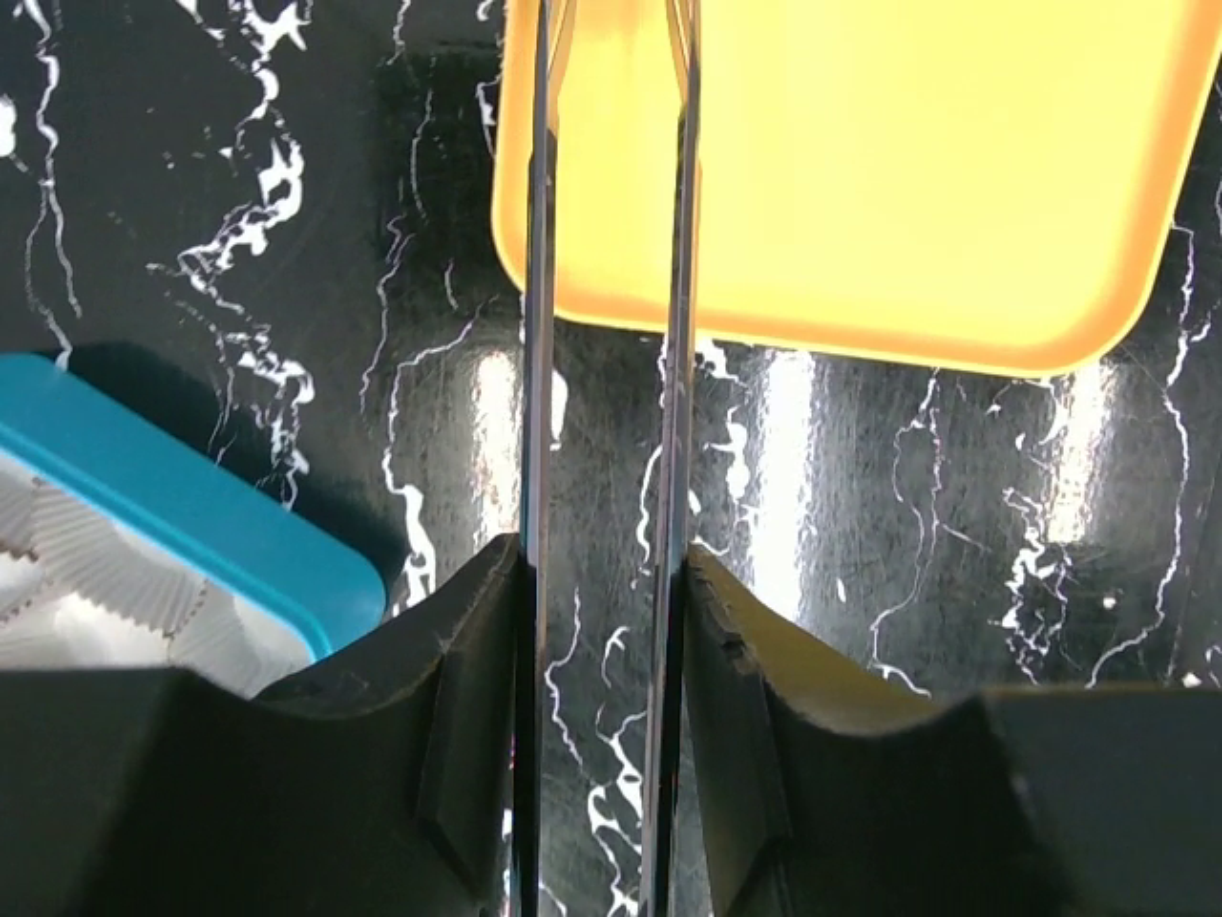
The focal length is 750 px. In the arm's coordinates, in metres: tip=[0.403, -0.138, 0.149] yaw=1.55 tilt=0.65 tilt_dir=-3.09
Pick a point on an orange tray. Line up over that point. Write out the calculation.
Orange tray: at (944, 180)
Where the gripper would land: (627, 440)
Error right in the image ≈ 0.105 m
Error up in the image ≈ 0.093 m
Image right, in the arm's axes = (cos(yaw), sin(yaw)) = (cos(1.55), sin(1.55)) = (0.021, 1.000)
Image up, in the arm's axes = (-sin(yaw), cos(yaw)) = (-1.000, 0.021)
Move = error right * image right + error up * image up = 0.105 * (0.021, 1.000) + 0.093 * (-1.000, 0.021) = (-0.091, 0.107) m
Target = tip + move = (0.403, -0.138) + (-0.091, 0.107) = (0.312, -0.031) m
Length of the move = sqrt((-0.091)^2 + 0.107^2) = 0.140 m
Lined up to begin with (within 0.02 m)? 0.140 >= 0.02, so no
